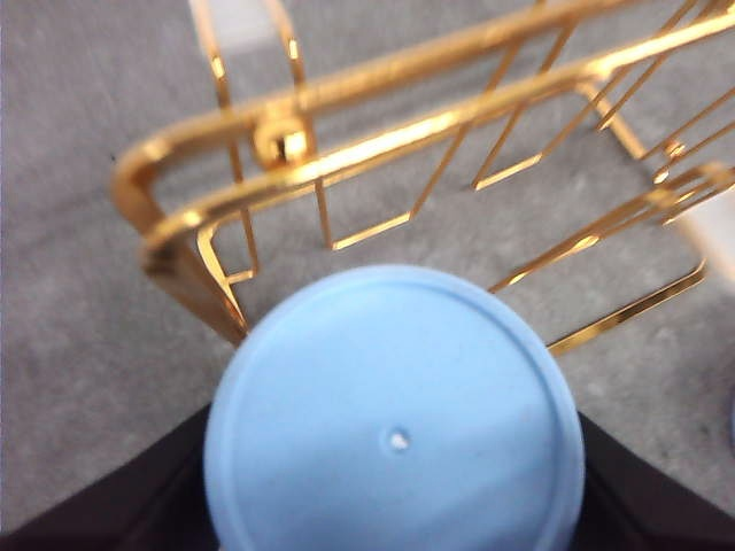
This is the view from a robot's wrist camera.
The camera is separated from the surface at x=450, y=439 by 0.078 meters.
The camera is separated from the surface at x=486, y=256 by 0.262 meters.
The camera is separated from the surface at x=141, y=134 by 0.260 meters.
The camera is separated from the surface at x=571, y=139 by 0.288 meters.
